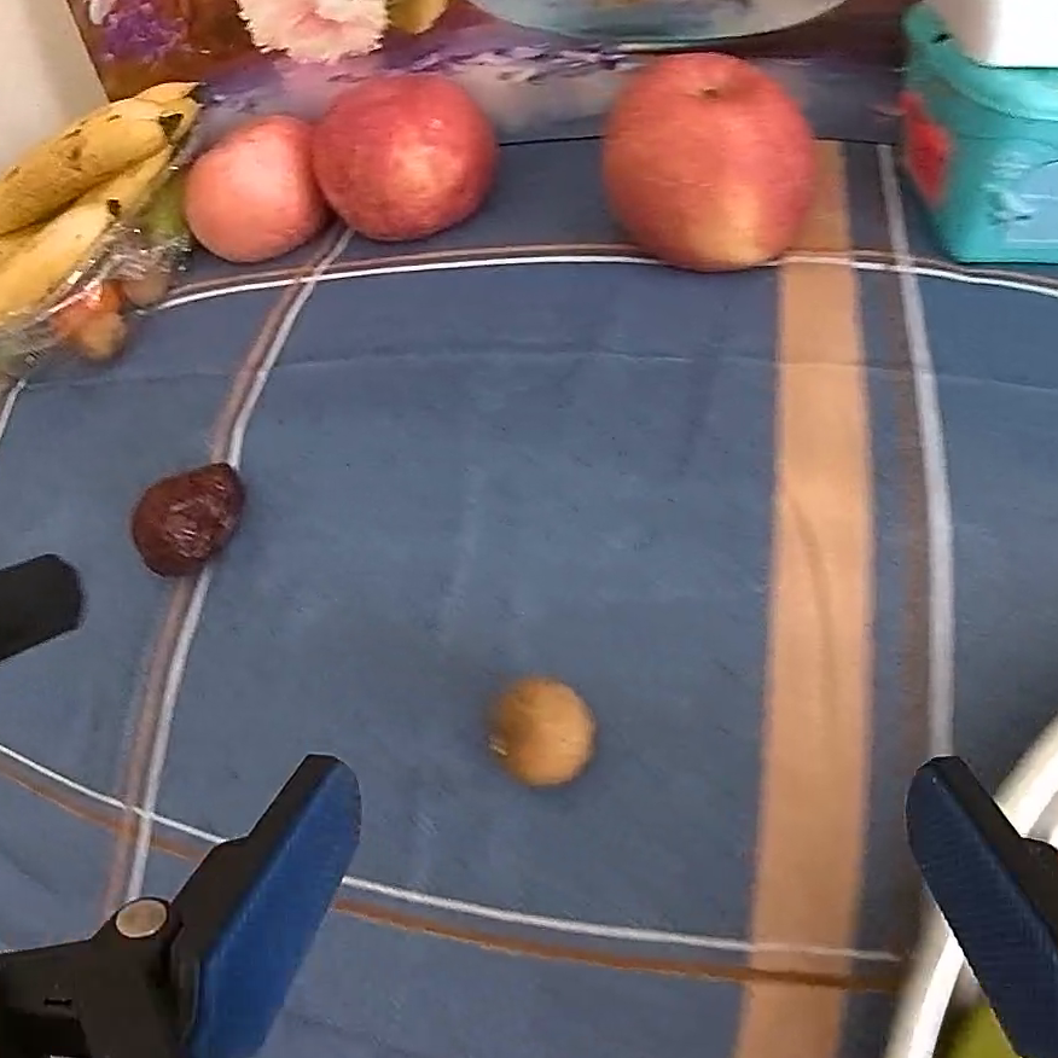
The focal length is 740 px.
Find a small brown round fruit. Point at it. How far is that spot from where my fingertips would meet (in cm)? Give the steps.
Where the fingertips would meet: at (633, 765), depth ≈ 12.9 cm
Small brown round fruit: at (542, 730), depth ≈ 17.4 cm
Forward = object depth - fingertip depth = 17.4 - 12.9 = 4.5 cm
Right of the fingertips ≈ -2.1 cm
Down from the fingertips ≈ 0.4 cm
Total distance = √(forward² + right² + down²) = √(4.5² + (-2.1)² + 0.4²) = 5.0 cm
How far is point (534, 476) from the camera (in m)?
0.22
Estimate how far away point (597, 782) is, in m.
0.19
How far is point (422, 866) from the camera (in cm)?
18.3
